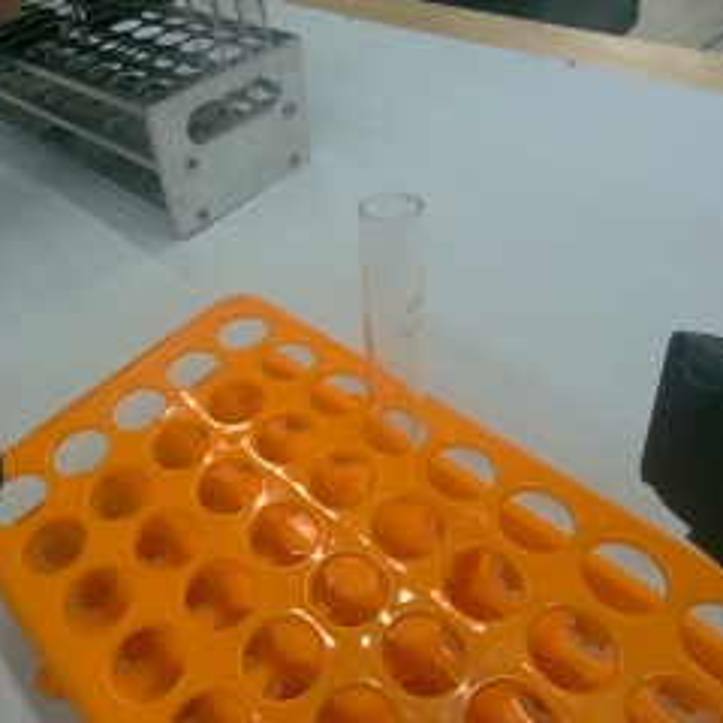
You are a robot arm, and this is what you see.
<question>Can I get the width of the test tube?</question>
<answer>~1.4 cm</answer>
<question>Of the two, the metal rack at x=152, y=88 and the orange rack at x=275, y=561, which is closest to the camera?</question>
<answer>The orange rack</answer>
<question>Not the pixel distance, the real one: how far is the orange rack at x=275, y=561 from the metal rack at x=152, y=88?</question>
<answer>~25.1 cm</answer>
